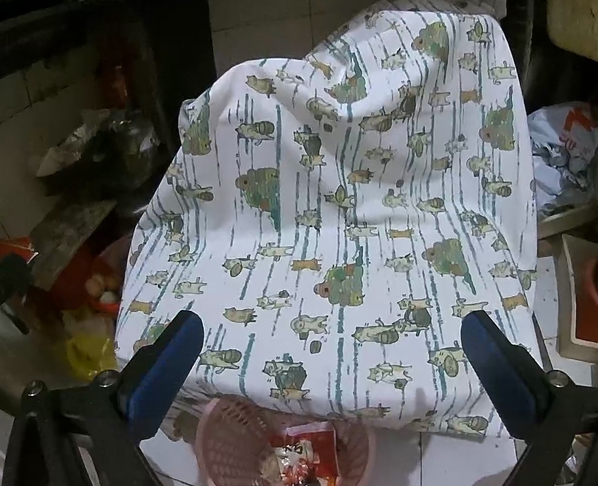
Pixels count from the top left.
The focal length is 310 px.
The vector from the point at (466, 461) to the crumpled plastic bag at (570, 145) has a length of 65.7 centimetres.
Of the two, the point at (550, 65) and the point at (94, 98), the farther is the point at (94, 98).
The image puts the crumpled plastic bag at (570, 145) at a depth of 40.2 centimetres.
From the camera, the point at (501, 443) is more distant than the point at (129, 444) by 37.6 centimetres.
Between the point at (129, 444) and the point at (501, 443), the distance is 68.6 centimetres.
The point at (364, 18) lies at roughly 42.4 centimetres from the camera.
